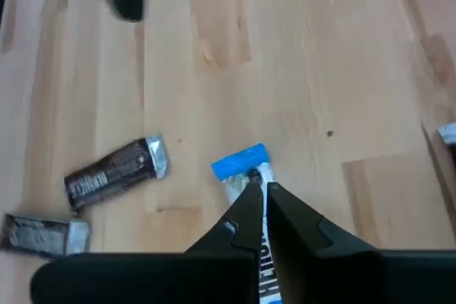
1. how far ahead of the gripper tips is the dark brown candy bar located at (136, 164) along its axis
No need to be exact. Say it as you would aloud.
Eight centimetres.
